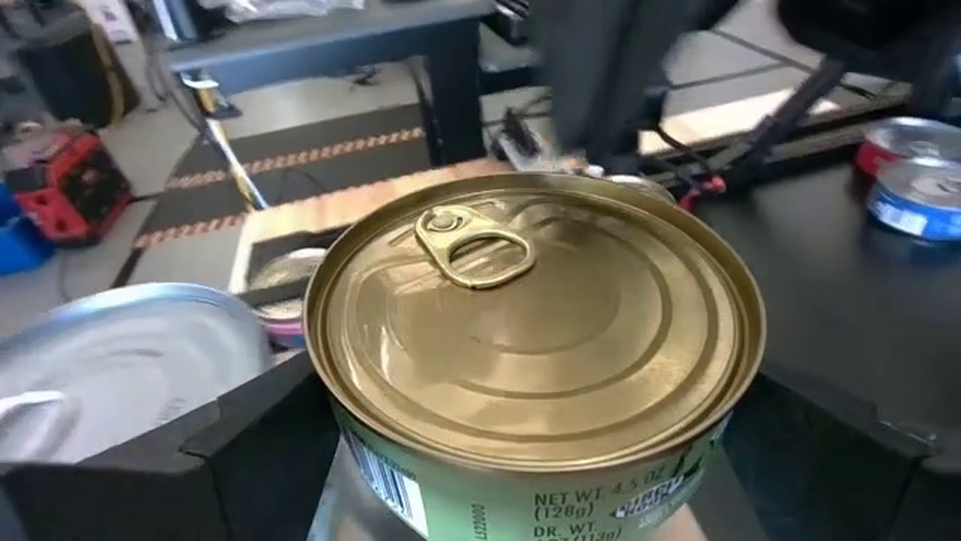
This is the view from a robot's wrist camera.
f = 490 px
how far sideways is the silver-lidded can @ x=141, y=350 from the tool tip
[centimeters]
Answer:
left 9.7 cm
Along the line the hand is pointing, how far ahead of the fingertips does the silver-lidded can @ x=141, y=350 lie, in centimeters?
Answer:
approx. 1.1 cm
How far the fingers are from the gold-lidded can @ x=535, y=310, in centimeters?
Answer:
approx. 2.0 cm
